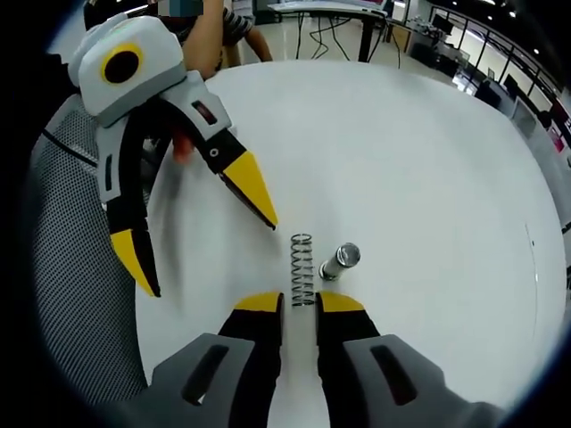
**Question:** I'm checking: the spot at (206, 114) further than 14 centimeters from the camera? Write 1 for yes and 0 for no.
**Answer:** 0

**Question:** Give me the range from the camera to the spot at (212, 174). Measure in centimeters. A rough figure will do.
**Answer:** It's roughly 18 centimeters from the lens.

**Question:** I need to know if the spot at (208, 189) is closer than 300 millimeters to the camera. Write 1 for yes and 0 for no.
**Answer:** 1

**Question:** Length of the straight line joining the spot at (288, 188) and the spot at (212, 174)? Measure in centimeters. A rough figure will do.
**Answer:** I'd say 8 centimeters.

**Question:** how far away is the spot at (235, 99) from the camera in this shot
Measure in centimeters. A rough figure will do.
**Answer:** That's 25 centimeters.

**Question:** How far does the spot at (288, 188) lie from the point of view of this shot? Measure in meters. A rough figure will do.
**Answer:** Roughly 0.17 meters.

